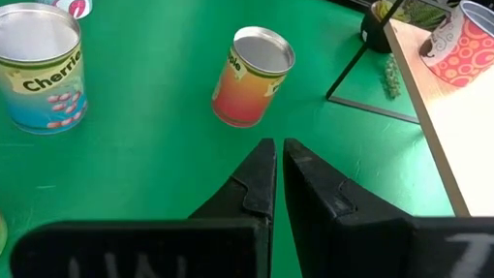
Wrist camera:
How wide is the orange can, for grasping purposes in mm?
61
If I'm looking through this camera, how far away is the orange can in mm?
313
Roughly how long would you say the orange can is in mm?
117
